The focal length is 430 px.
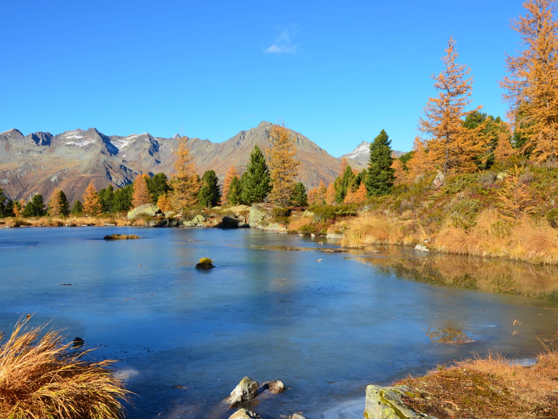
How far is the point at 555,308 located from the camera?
33.5 feet

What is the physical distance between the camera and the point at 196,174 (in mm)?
79031

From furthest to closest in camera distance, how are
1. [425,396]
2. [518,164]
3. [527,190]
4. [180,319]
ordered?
[518,164]
[527,190]
[180,319]
[425,396]

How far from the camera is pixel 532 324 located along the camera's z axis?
8.89 metres

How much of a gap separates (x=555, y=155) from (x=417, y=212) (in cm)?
994

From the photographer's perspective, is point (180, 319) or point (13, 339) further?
point (180, 319)

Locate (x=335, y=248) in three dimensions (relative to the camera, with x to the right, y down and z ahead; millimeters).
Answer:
(3428, 2388, 26060)

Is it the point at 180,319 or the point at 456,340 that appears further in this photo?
the point at 180,319

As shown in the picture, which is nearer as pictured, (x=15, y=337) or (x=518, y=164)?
(x=15, y=337)

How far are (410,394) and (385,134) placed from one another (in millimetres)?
57332

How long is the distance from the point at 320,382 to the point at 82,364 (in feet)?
10.4

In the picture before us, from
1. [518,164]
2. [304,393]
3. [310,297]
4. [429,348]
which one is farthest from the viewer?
[518,164]

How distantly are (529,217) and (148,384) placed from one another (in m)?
19.6

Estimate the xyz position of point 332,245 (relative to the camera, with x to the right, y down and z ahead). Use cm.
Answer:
(356, 239, 2817)

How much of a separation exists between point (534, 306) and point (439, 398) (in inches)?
295

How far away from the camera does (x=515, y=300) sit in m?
11.2

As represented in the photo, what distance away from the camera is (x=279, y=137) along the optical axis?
6676 centimetres

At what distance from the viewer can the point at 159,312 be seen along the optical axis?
10.5 m

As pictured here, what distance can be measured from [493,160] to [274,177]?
31488mm

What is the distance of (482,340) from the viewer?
7.91m

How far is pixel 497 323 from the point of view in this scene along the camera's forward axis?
29.7 feet

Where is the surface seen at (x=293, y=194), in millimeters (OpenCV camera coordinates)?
(2163, -2207, 64522)

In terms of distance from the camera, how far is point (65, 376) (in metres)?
4.70
